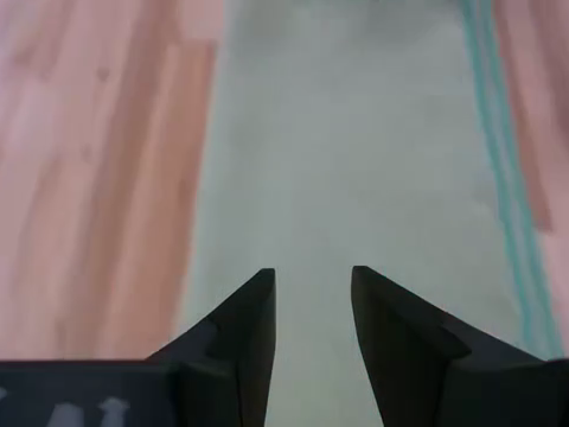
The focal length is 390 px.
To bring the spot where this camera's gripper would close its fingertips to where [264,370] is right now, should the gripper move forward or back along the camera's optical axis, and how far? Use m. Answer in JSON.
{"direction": "back", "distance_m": 0.029}

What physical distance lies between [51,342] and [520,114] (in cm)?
33.9

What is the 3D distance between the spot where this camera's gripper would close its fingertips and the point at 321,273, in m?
0.125

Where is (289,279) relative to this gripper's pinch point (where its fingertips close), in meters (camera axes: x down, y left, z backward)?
(0.020, 0.005, -0.124)

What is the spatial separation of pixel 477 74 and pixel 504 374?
276 mm

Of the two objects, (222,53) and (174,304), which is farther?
(222,53)

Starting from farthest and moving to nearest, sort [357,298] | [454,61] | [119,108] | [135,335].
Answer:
[119,108] → [454,61] → [135,335] → [357,298]

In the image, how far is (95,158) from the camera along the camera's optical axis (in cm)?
29.2

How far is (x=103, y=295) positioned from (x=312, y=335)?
138 millimetres

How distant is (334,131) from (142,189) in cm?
14.3

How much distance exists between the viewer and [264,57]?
12.01 inches

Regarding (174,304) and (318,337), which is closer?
(318,337)

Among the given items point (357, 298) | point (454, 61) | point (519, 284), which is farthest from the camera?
point (454, 61)

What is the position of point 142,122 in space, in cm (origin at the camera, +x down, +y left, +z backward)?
(-7.1, 11.1, -29.8)

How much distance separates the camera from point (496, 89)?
26.4 centimetres

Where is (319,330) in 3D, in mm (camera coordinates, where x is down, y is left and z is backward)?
(67, -20, -220)

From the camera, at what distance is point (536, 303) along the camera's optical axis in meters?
0.210

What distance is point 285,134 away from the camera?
274 millimetres

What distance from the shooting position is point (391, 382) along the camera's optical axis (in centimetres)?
7.7

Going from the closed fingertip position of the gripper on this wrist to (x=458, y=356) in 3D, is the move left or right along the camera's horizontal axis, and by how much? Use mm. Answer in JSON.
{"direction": "right", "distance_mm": 19}

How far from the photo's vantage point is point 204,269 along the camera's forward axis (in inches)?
9.63

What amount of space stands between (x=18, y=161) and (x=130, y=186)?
10.7cm

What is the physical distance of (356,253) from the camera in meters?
0.234

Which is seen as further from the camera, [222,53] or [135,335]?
[222,53]

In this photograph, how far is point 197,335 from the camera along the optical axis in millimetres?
66

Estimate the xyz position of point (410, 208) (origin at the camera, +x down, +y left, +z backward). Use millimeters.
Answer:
(-3, -78, -240)

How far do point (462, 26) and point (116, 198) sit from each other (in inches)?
11.21
